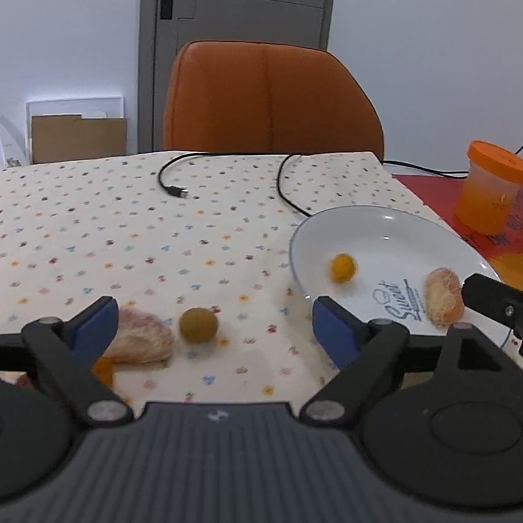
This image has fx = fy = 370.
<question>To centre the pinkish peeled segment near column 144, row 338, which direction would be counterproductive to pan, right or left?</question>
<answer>right</answer>
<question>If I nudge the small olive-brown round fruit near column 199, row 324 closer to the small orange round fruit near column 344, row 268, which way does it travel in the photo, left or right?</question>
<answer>right</answer>
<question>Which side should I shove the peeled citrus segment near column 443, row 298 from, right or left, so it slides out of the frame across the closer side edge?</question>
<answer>left</answer>
